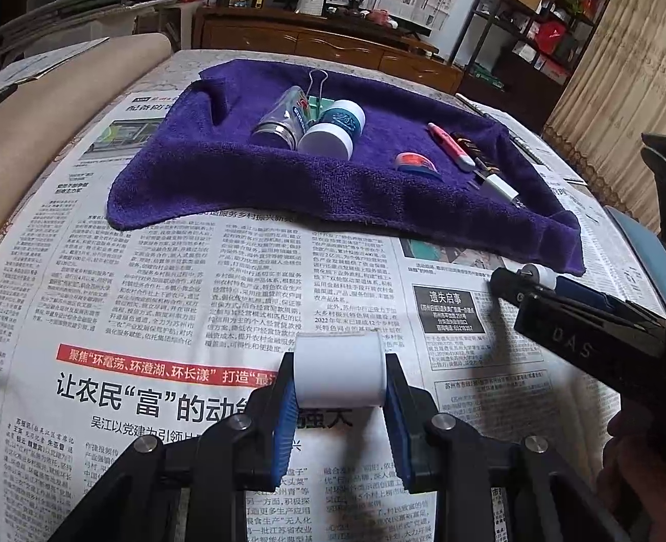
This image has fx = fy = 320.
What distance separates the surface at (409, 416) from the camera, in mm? 82 mm
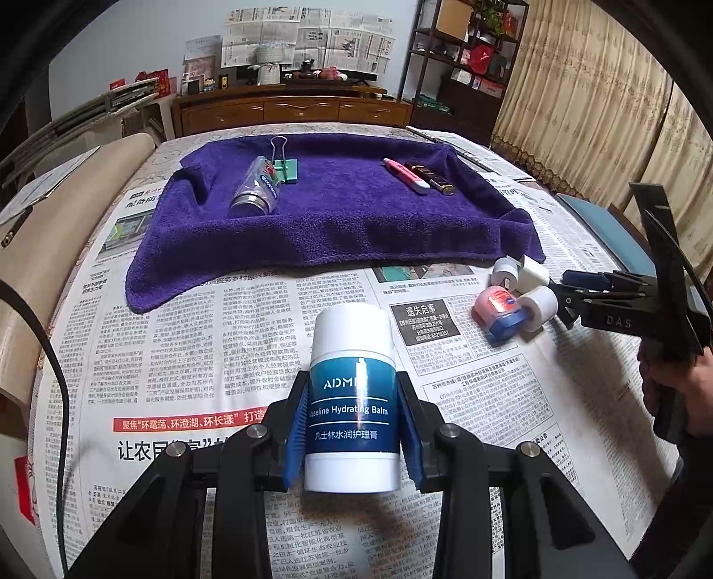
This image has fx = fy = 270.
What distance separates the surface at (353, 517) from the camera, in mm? 97 mm
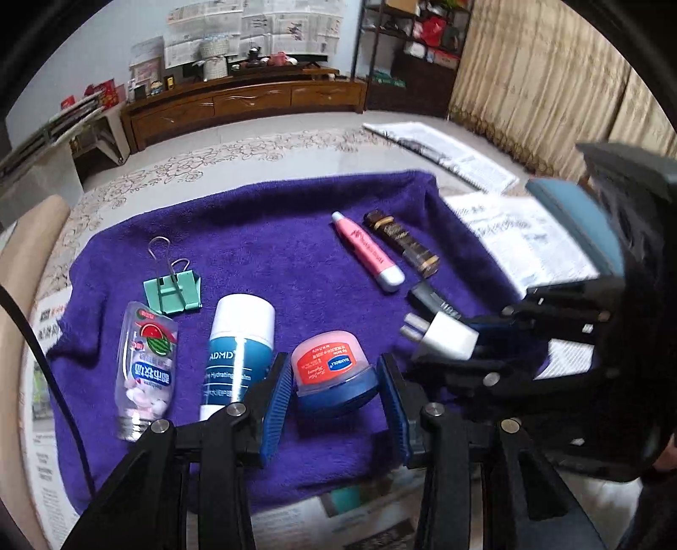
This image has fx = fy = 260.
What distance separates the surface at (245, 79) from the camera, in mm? 1227 mm
